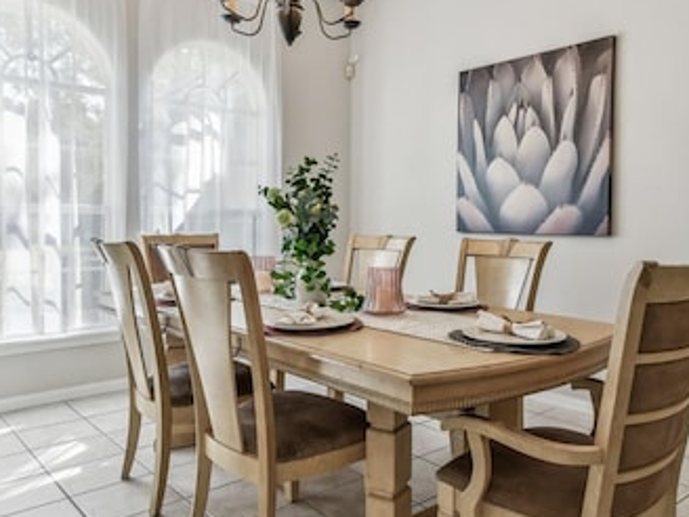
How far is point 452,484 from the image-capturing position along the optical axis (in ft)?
5.13

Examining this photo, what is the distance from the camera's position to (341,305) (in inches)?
84.7

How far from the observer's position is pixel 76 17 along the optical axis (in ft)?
11.5

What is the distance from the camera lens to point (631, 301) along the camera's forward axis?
118 centimetres

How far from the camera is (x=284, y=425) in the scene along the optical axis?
74.4 inches

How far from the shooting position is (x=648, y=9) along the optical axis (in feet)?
9.62

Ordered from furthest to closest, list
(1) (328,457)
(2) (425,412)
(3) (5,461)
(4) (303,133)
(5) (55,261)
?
(4) (303,133)
(5) (55,261)
(3) (5,461)
(1) (328,457)
(2) (425,412)

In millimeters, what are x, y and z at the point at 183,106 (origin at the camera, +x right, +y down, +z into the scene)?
(-1052, -1021, 3989)

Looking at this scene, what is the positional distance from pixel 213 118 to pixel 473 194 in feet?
6.10

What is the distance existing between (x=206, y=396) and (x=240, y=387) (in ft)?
1.79

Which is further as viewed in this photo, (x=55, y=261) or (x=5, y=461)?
(x=55, y=261)

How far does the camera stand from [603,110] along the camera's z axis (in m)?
3.10

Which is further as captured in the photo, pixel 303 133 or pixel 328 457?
pixel 303 133

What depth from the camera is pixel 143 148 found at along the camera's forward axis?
3.85 meters

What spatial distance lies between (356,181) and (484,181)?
1403mm

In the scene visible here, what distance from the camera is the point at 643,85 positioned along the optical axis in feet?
9.72

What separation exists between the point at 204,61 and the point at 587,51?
8.12 ft

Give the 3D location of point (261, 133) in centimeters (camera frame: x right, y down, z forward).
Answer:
(-59, -92, 434)

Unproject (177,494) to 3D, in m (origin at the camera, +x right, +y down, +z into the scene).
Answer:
(-0.66, 0.94, 2.47)

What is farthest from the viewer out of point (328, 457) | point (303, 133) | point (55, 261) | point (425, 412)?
point (303, 133)

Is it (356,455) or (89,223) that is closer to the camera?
(356,455)

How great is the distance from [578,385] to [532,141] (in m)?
2.07

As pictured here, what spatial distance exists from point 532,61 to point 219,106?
83.3 inches
